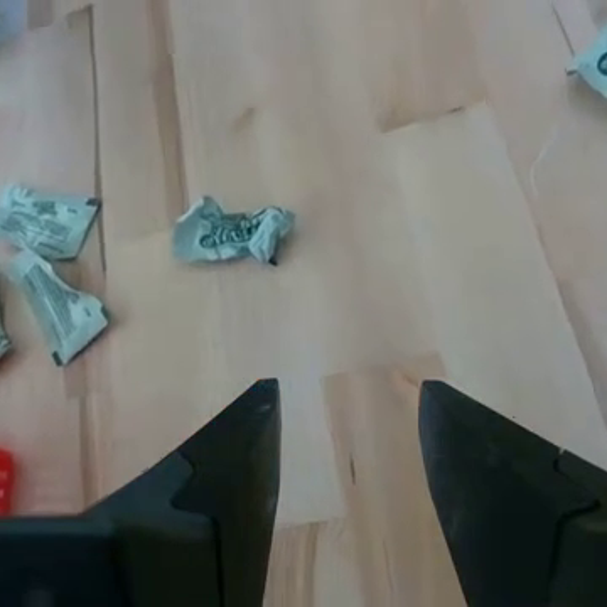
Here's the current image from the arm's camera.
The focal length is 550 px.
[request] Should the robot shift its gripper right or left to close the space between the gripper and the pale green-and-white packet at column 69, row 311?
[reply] Left
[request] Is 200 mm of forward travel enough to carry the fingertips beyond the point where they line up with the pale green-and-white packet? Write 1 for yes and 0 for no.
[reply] 1
